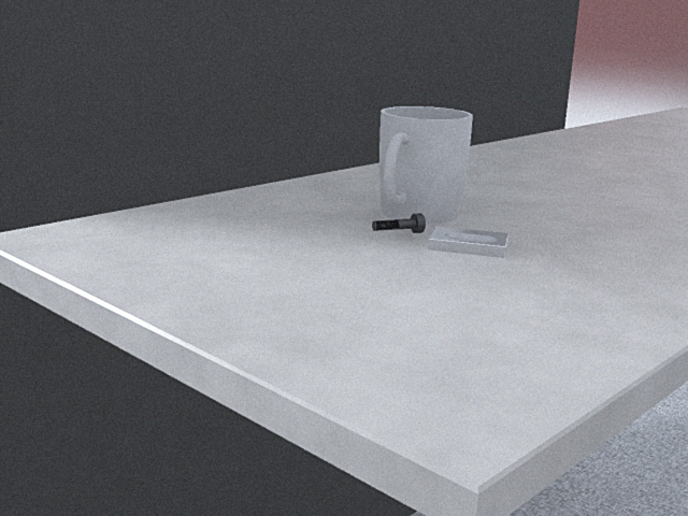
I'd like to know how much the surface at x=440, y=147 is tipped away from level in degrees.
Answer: 89
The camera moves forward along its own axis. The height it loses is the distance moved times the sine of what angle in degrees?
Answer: 18
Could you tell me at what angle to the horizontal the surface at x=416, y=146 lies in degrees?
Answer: 89
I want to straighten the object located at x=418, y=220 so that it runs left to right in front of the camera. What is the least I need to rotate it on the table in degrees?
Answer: 20
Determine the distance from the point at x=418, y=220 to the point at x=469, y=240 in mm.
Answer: 54
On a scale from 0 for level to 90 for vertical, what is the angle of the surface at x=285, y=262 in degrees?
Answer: 0
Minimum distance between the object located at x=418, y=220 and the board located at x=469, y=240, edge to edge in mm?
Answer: 10
